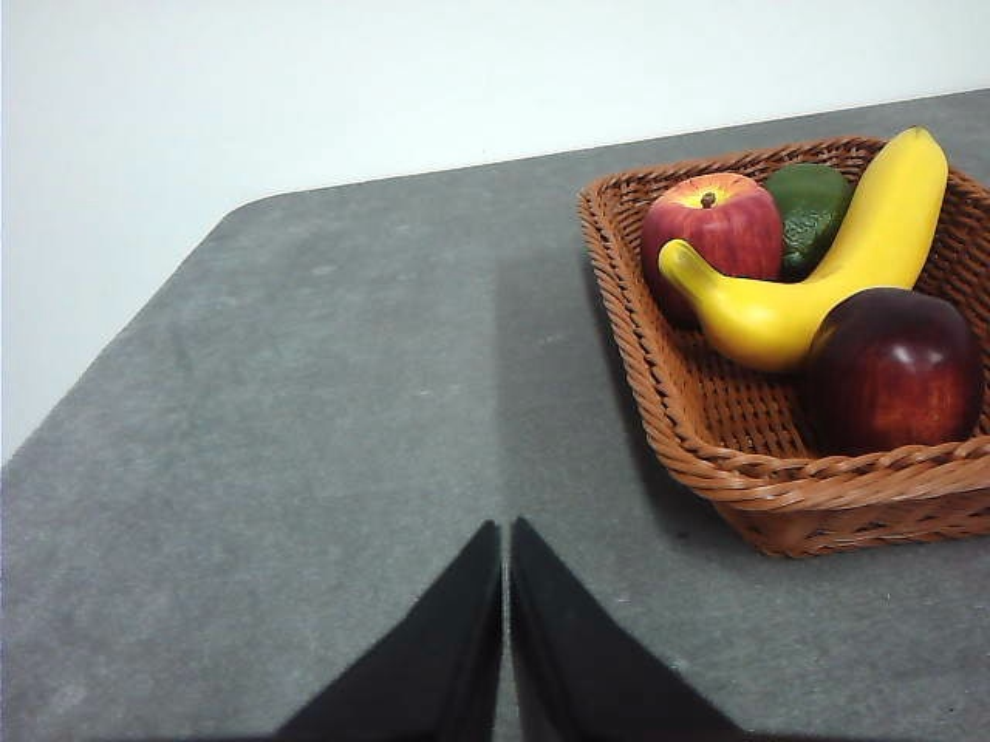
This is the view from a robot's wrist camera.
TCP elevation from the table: 5 inches.
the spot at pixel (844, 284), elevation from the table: 2 inches.
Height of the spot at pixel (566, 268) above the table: 0 inches.
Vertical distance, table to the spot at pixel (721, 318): 2 inches.
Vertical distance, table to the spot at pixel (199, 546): 0 inches.
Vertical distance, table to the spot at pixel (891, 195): 3 inches.
